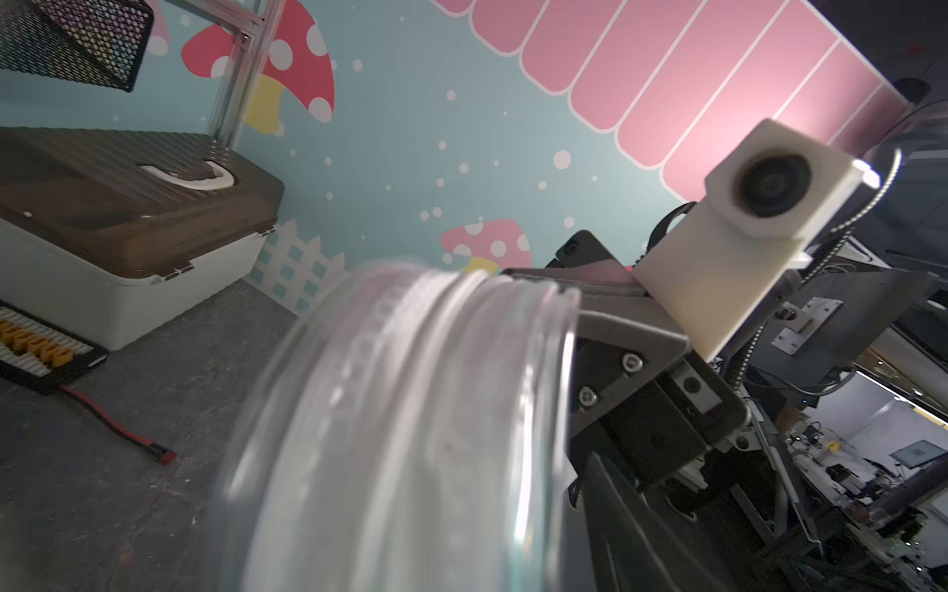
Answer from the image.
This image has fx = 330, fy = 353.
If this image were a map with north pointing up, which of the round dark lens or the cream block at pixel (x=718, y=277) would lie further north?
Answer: The round dark lens
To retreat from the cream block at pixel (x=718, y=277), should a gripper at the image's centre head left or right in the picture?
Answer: Left
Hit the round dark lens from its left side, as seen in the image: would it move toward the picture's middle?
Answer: No
